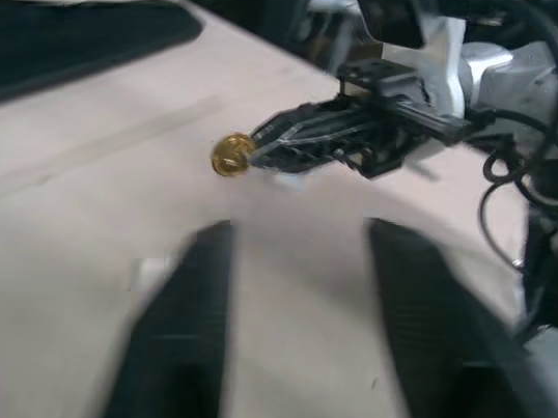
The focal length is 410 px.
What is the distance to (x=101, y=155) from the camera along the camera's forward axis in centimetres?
36.1

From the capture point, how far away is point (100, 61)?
1.496ft

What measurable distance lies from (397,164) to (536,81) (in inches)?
3.93

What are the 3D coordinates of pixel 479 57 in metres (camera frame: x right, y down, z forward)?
(0.129, -0.097, 0.266)

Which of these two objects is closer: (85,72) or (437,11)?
(437,11)

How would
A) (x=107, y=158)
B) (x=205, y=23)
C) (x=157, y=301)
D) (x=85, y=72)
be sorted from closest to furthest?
1. (x=157, y=301)
2. (x=107, y=158)
3. (x=85, y=72)
4. (x=205, y=23)

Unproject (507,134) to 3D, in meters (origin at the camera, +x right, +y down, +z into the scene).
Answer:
(0.154, -0.051, 0.280)

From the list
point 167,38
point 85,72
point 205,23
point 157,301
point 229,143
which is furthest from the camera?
point 205,23

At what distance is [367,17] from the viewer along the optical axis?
0.248m

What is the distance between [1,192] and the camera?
29.3 centimetres

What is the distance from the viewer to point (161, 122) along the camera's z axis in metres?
0.431

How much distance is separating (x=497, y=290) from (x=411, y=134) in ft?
0.744

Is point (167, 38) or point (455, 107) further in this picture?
point (167, 38)

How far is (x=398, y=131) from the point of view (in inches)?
9.76

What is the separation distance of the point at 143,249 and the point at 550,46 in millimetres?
288

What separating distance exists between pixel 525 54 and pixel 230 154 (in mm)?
202

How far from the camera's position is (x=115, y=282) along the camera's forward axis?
10.39 inches

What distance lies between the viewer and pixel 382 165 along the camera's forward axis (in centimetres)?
25.9

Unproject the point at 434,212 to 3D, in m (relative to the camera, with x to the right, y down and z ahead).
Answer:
(0.170, 0.003, 0.456)

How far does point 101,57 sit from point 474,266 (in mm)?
458

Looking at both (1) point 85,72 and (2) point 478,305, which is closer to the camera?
(2) point 478,305

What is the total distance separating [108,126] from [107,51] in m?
0.129

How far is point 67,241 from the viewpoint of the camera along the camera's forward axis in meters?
0.278
